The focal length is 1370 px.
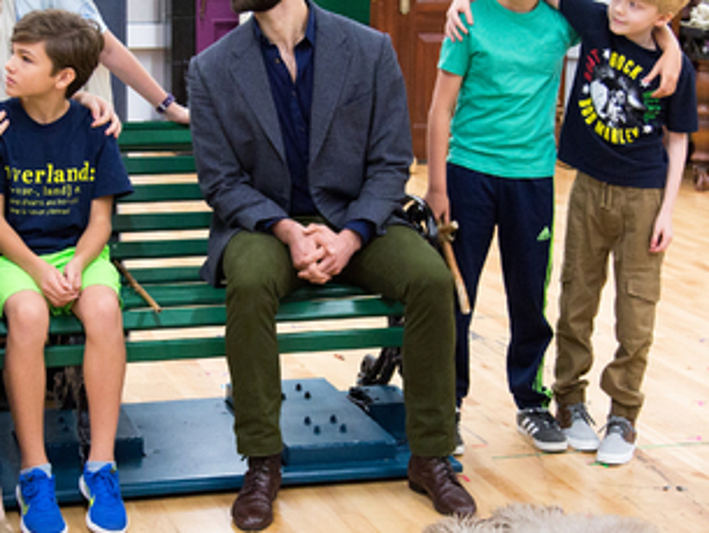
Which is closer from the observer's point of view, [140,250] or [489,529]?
[489,529]

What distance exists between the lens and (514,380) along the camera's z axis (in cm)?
343

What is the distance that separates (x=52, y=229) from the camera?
2.87 m

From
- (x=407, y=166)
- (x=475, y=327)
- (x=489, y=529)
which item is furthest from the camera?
(x=475, y=327)

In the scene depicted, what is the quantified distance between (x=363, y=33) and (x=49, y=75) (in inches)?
28.0

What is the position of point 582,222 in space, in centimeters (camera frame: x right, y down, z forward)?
(54, -10, 331)

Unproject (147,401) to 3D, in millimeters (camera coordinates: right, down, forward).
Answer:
(-544, 355, 3558)

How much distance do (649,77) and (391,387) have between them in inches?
37.8

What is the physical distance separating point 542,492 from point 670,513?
0.27 m

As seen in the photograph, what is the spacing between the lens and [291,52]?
3.04 meters

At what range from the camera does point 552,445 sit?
10.9 ft

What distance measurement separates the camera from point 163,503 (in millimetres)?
2880

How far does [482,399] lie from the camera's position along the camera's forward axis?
376 cm

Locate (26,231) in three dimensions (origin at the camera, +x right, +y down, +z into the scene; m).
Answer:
(-0.70, -0.08, 2.87)

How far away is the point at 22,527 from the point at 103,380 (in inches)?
13.2

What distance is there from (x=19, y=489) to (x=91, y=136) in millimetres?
763

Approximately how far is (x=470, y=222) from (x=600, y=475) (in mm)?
652

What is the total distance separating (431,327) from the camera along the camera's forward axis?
287 centimetres

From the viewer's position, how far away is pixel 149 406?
3.37 meters

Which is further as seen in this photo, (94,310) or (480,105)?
(480,105)

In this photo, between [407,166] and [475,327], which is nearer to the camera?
[407,166]

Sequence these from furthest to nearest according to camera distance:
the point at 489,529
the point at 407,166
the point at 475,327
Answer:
the point at 475,327, the point at 407,166, the point at 489,529

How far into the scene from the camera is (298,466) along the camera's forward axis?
305cm
